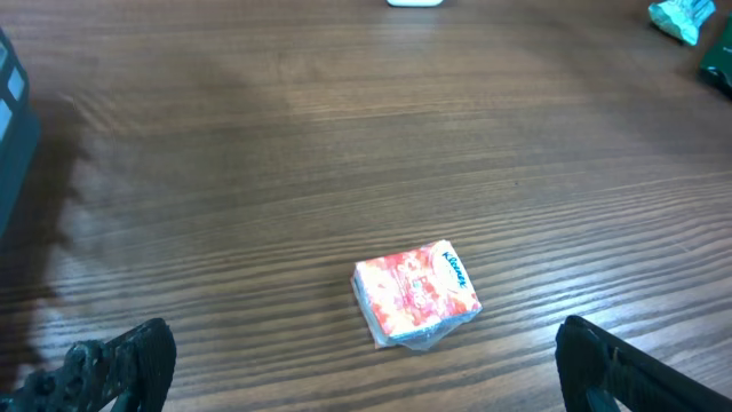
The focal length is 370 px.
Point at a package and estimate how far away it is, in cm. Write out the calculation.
Location: (413, 286)
Edges: (399, 253), (435, 342)
Size in pixels = sqrt((435 - 399)^2 + (342 - 253)^2) = 96 px
Real size: about 6.6 cm
Distance = focal length * real size / size in pixels = 370 * 6.6 / 96 = 25.4 cm
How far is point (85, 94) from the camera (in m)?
0.31
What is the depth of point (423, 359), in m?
0.24
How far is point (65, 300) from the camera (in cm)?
22.4
